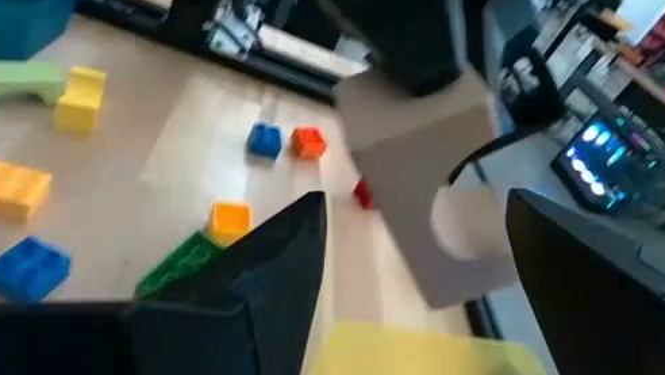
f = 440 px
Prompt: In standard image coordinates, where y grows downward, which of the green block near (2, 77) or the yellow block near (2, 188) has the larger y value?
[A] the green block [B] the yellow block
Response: [B] the yellow block

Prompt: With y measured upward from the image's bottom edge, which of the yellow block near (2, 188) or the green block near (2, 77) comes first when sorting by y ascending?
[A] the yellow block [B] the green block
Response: [A] the yellow block

